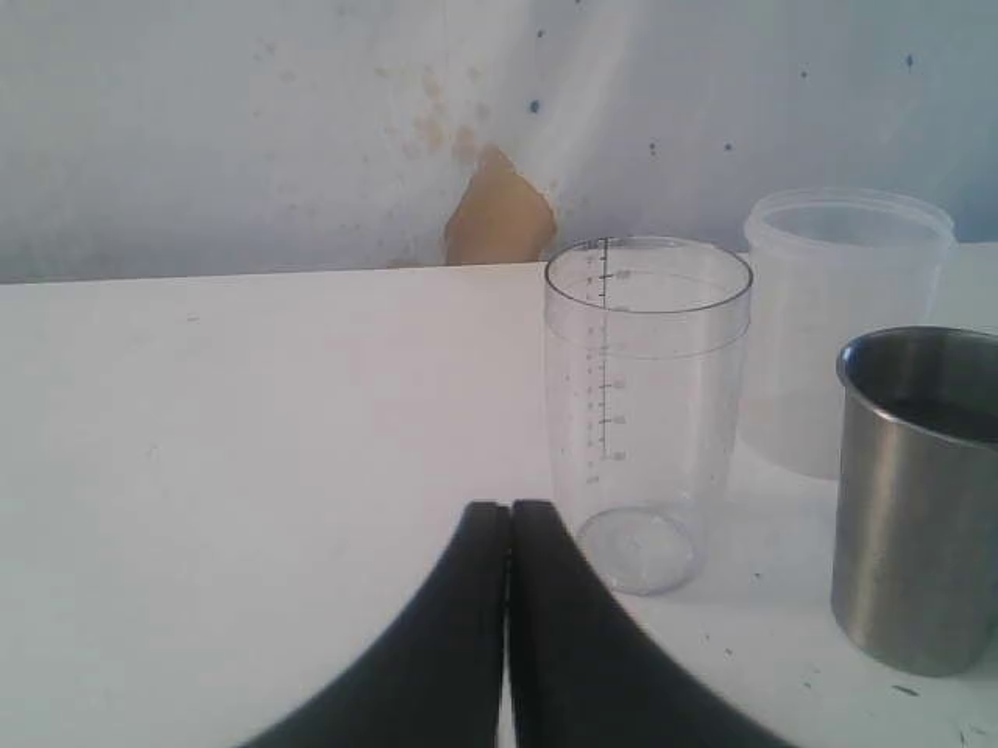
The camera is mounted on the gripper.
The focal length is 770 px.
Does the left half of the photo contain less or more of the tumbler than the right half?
Less

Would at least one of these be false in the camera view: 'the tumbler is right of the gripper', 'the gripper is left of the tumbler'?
No

